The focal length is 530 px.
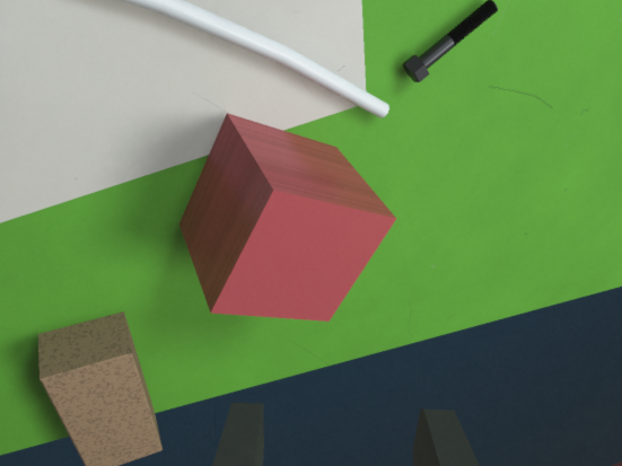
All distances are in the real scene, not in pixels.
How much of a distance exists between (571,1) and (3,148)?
230mm

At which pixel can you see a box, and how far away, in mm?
[99,392], 227 mm

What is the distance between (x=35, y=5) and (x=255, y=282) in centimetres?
10.6

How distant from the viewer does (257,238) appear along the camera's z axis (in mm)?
171

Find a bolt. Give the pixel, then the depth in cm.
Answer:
[447, 42], 20.9 cm

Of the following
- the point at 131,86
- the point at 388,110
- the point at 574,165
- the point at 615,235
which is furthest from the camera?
the point at 615,235

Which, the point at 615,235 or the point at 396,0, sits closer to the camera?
the point at 396,0

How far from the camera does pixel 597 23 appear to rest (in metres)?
0.243

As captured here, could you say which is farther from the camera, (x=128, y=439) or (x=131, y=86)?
(x=128, y=439)

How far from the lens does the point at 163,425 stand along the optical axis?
6.200 feet

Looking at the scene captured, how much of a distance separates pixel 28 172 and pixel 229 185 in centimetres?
6.9

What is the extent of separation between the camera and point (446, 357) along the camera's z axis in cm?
240.0

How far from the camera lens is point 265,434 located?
2.208 meters

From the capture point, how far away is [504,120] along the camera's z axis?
0.845 ft

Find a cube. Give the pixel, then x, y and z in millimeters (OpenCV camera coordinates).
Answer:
[279,223], at (-10, -3, 170)

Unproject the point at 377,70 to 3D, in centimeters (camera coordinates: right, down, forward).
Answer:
(2.6, -6.5, 21.2)

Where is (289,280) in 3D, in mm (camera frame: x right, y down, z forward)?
(-8, 17, 189)

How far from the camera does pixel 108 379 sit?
0.224 metres

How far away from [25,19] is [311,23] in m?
0.090

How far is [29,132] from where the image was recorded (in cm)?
17.4
